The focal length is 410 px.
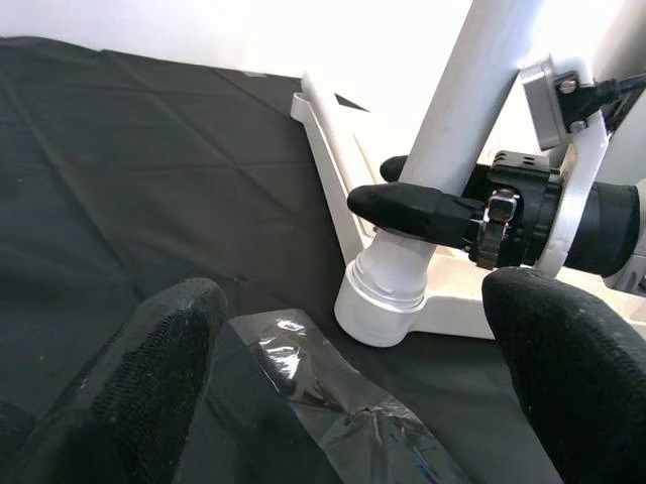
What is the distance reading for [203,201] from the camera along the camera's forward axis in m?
0.331

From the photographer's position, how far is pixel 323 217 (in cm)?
36.8

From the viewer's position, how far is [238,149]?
1.447ft

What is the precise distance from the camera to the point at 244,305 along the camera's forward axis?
24.3 cm

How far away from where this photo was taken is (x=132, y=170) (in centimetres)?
33.6

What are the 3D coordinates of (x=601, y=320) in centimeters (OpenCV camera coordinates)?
(4.7, 1.3, 6.9)

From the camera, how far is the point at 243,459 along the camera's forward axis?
0.167m

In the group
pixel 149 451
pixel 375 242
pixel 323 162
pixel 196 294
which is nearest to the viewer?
pixel 149 451

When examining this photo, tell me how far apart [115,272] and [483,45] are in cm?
22.0

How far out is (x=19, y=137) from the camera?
32.5cm

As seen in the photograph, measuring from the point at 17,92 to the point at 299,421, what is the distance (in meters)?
0.421

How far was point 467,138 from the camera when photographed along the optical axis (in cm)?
18.5

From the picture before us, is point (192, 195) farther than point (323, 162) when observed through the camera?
No

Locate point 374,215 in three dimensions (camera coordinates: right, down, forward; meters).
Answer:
(0.025, -0.013, 0.206)

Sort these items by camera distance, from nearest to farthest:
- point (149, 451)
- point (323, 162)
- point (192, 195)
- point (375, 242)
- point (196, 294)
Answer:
point (149, 451), point (196, 294), point (375, 242), point (192, 195), point (323, 162)

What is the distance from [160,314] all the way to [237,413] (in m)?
0.125

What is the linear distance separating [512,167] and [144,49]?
626 millimetres

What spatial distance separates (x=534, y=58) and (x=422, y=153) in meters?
0.060

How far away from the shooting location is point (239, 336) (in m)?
0.220

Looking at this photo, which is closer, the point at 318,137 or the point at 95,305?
the point at 95,305

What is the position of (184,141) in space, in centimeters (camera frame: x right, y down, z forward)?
(-14.5, -10.3, 42.0)

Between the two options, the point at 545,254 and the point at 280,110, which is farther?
the point at 280,110

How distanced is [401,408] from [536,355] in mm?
151
